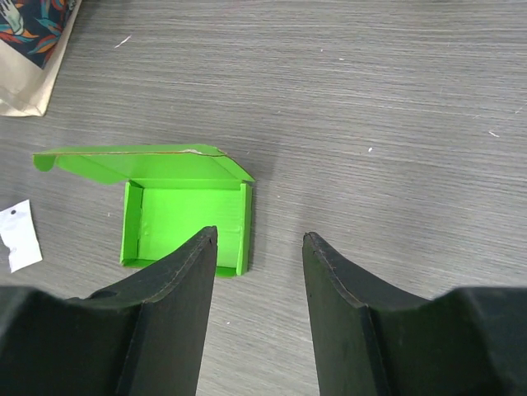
Want the white paper slip closer to the image centre? Push it from which side, left or right? Return JSON. -> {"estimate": "left"}
After exchanging the two side halves of this picture, would the left half contain the white paper slip? Return JSON. -> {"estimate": "no"}
